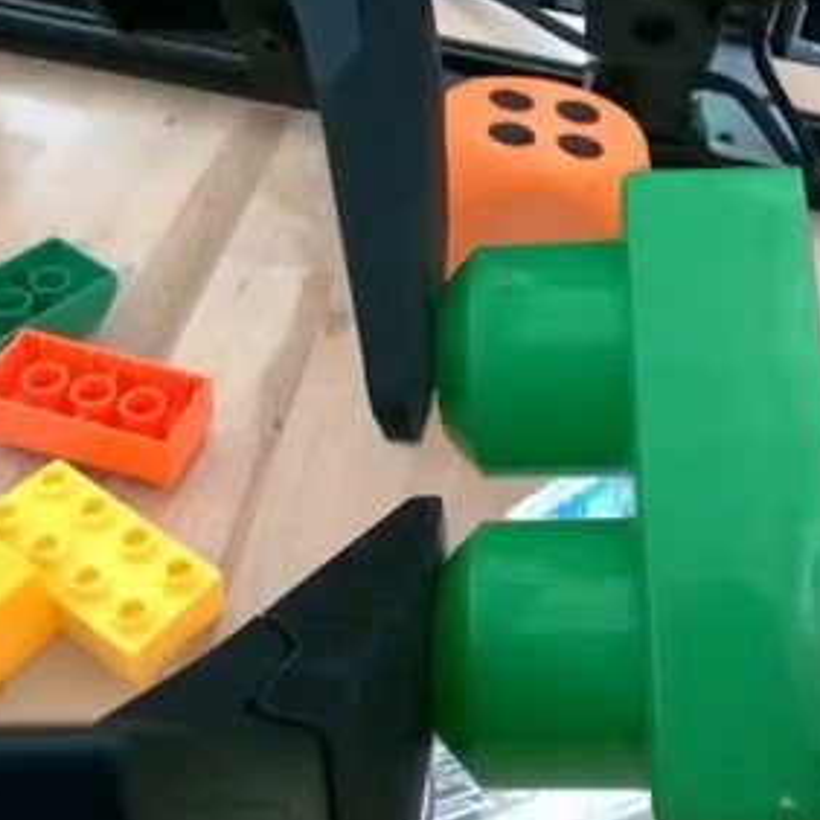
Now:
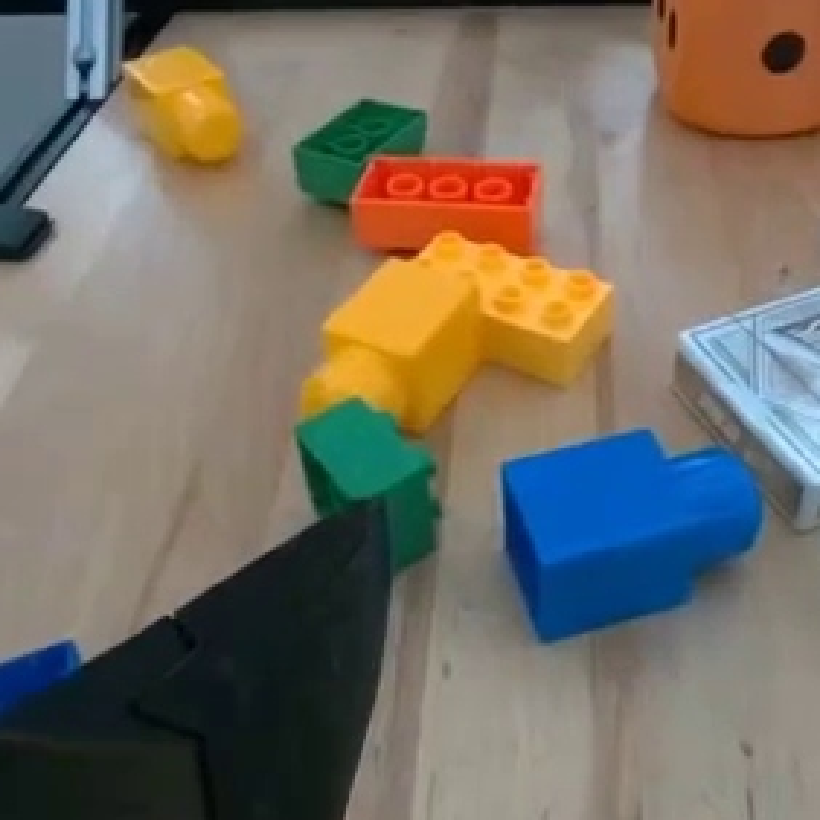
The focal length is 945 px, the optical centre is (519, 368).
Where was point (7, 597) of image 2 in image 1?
out of view
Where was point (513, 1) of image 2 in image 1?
[313, 106]
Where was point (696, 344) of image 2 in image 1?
hidden
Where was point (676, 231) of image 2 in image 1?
[355, 472]
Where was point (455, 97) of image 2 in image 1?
[192, 228]
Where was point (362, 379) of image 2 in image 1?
out of view
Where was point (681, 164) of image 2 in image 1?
hidden
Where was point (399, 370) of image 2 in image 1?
out of view
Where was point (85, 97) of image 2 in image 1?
out of view
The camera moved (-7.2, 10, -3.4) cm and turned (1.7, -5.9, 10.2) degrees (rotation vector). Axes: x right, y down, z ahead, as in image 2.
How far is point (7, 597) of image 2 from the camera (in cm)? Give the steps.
In image 1: out of view, so can't triangulate
Depth by eye ≈ 23.3 cm
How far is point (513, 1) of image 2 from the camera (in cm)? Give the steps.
In image 1: (313, 106)
Lens distortion: small
With the camera's turn undone = (313, 106) rotated by (-1.7, 5.9, -10.2) degrees = (374, 171)
Disparity in y = 171 − 1 = 170 px
Pixels from centre = 171 − 368 = -197 px
Depth = (focal length × move down − pixels from centre × move ahead) ÷ disparity = (945 × 10 − (-197) × (-3.4)) ÷ 170 = (9450 − 669.8) ÷ 170 = 8780.2 ÷ 170 = 51.6 cm
